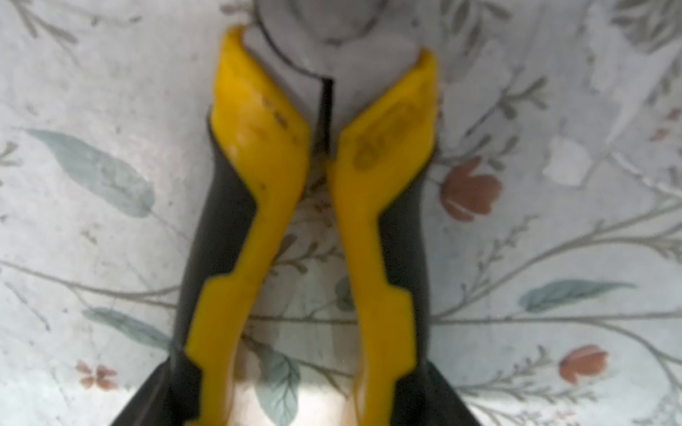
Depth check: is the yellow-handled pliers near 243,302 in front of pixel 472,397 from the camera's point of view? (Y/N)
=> Y
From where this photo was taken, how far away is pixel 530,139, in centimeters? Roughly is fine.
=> roughly 8 centimeters
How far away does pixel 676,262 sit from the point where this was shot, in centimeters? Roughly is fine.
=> roughly 9 centimeters
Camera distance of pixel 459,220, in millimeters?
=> roughly 83 millimeters
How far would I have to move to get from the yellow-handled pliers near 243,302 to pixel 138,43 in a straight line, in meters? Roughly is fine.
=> roughly 0.05 meters
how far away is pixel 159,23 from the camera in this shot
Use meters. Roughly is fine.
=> roughly 0.06 meters
